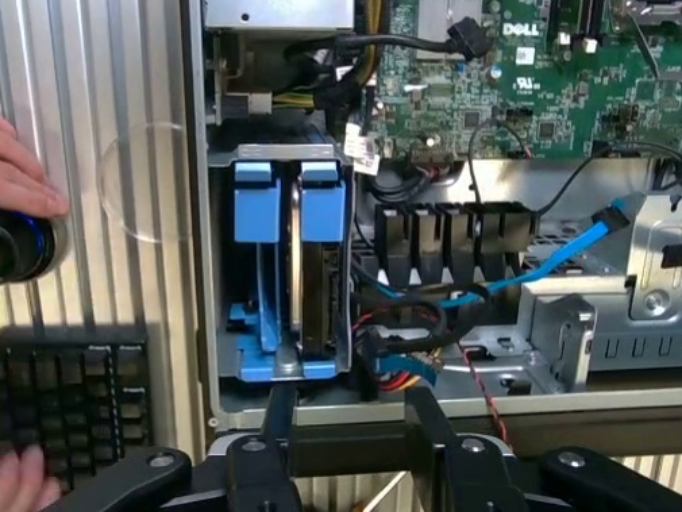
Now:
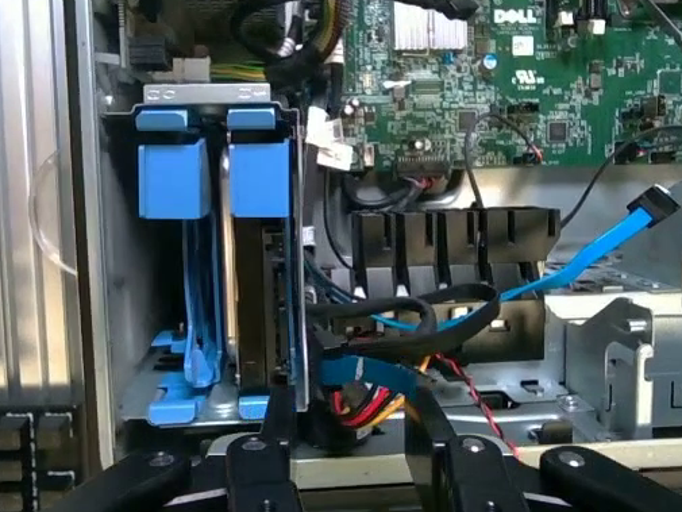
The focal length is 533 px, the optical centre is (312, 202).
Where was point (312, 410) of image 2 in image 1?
[353, 370]
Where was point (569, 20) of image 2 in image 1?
[566, 41]
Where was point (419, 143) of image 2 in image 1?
[430, 140]
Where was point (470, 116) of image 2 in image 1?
[475, 116]
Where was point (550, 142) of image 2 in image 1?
[539, 139]
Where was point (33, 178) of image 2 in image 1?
[98, 157]
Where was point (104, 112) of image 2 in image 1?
[210, 163]
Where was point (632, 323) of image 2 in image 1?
[581, 315]
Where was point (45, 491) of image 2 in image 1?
[122, 403]
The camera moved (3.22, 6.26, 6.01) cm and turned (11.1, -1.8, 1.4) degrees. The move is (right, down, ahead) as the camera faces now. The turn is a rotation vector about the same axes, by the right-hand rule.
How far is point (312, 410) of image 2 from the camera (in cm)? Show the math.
In image 1: (353, 370)
Lens distortion: small
With the camera's turn undone = (353, 370) rotated by (-11.1, 1.8, -1.4) degrees = (380, 492)
Disparity in y = 492 − 410 = 82 px
Pixels from centre = 492 − 202 = 290 px
Depth = (focal length × move down − pixels from centre × move ahead) / disparity = (533 × 6.26 − 290 × 6.01) / 82 = (3336.58 − 1742.9) / 82 = 1593.68 / 82 = 19.4 cm
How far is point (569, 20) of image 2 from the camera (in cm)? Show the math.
In image 1: (566, 41)
Lens distortion: small
With the camera's turn undone = (566, 41) rotated by (-11.1, 1.8, -1.4) degrees = (574, 141)
Disparity in y = 141 − 20 = 121 px
Pixels from centre = 141 − 202 = -61 px
Depth = (focal length × move down − pixels from centre × move ahead) / disparity = (533 × 6.26 − (-61) × 6.01) / 121 = (3336.58 − (-366.61)) / 121 = 3703.19 / 121 = 30.6 cm
